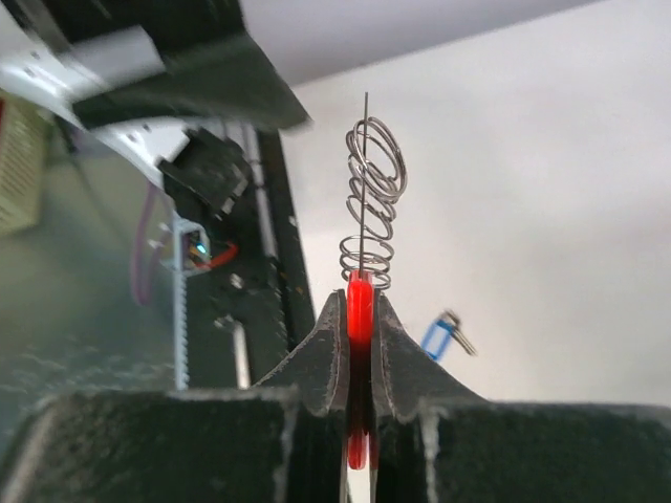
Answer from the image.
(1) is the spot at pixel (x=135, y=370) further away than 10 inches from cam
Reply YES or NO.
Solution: YES.
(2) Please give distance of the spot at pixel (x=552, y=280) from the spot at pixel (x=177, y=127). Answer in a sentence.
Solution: That's roughly 17.1 inches.
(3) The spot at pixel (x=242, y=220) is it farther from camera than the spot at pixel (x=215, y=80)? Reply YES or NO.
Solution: YES.
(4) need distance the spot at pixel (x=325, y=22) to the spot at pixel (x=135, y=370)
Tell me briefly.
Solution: Best guess: 22.7 inches.
